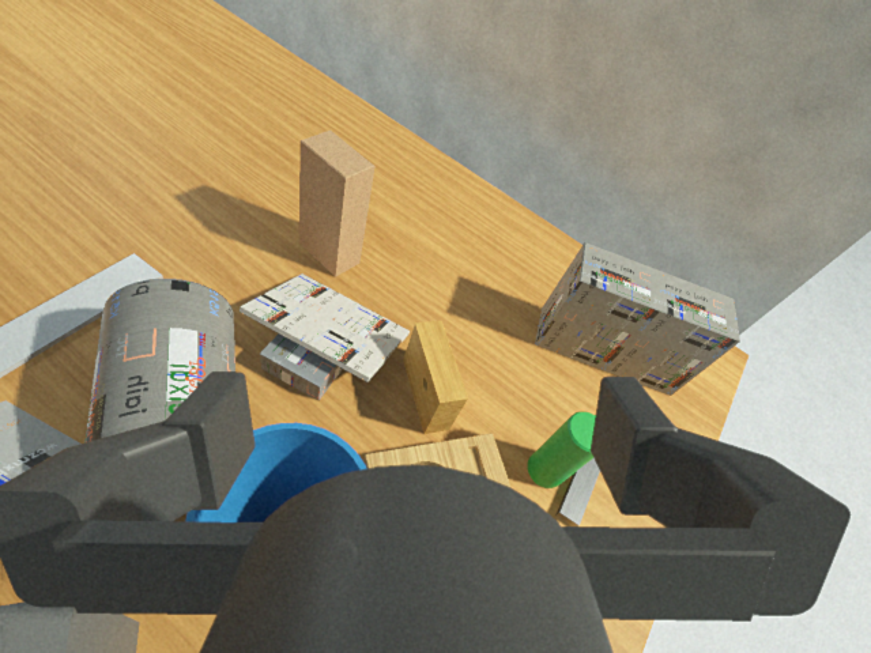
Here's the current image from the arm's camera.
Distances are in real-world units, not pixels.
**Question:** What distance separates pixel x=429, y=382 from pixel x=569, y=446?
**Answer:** ~9.8 centimetres

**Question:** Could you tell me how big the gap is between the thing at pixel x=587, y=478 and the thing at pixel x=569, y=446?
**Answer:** ~0.6 centimetres

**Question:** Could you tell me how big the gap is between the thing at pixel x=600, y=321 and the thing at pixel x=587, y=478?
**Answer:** ~7.5 centimetres

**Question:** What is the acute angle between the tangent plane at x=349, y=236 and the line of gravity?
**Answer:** ~0°

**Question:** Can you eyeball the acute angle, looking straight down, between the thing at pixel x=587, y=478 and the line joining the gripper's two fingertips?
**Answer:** ~59°

